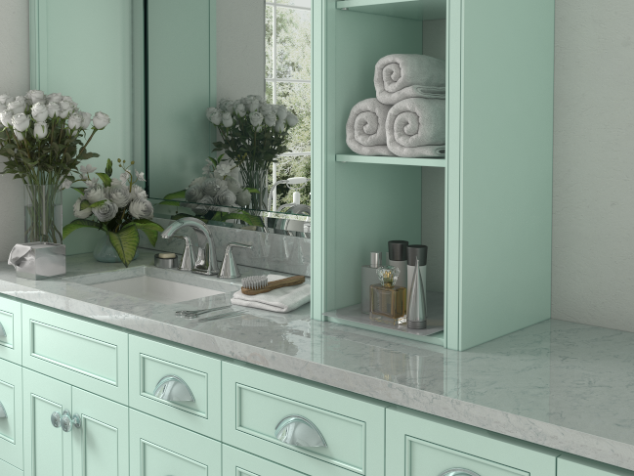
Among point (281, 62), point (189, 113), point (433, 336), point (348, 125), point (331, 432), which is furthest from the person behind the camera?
point (189, 113)

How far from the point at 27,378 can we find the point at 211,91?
1.19 m

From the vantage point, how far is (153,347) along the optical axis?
2454 mm

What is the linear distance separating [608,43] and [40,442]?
7.06ft

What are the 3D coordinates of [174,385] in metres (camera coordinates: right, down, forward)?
(-0.38, 0.39, 2.38)

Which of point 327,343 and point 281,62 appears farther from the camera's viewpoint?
point 281,62

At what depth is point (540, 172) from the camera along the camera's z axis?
229cm

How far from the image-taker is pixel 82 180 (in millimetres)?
3362

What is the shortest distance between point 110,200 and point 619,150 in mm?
1890

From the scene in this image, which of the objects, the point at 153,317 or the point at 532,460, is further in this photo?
the point at 153,317

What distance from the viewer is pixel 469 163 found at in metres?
2.04

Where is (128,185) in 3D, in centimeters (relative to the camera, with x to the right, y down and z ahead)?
(-78, -22, 366)

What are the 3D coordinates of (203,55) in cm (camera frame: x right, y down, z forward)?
(-44, -70, 330)

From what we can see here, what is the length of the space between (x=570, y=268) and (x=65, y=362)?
1562 mm

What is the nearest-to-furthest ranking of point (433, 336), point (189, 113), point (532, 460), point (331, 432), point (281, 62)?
point (532, 460) → point (331, 432) → point (433, 336) → point (281, 62) → point (189, 113)

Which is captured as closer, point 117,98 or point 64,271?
point 64,271

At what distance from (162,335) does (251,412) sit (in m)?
0.37

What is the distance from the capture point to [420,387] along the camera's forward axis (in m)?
1.82

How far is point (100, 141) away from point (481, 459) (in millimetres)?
2317

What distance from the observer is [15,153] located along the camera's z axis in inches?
127

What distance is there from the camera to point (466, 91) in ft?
6.57

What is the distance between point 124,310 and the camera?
100 inches

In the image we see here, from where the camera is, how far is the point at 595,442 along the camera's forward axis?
1549 millimetres
